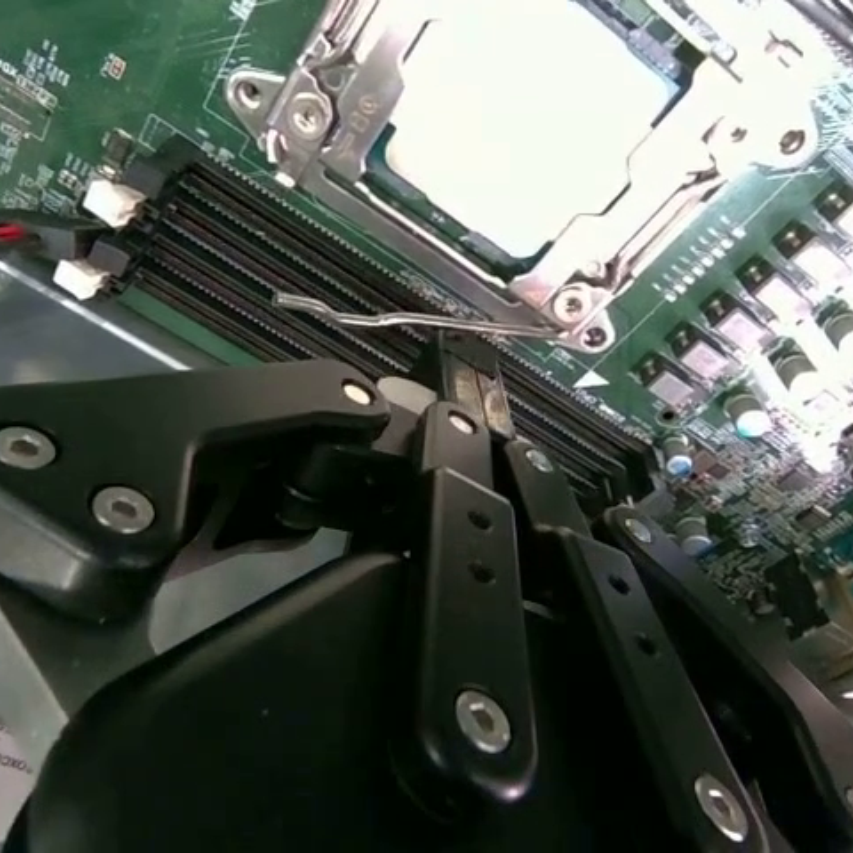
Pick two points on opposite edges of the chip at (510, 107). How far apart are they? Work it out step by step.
Physical size ~ 4.8 cm
Edge pixels: (421, 42), (620, 188)
Apparent size = sqrt((620 - 421)**2 + (188 - 42)**2) = 247 px
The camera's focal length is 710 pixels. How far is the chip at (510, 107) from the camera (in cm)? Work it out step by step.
Distance from the camera = focal length * physical size / apparent size = 710 * 4.8 / 247 = 13.8 cm
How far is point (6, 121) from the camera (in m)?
0.149
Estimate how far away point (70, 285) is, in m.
0.150
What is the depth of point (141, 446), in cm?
8.2
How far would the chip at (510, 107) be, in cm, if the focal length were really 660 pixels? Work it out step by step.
Distance from the camera = focal length * physical size / apparent size = 660 * 4.8 / 247 = 12.8 cm
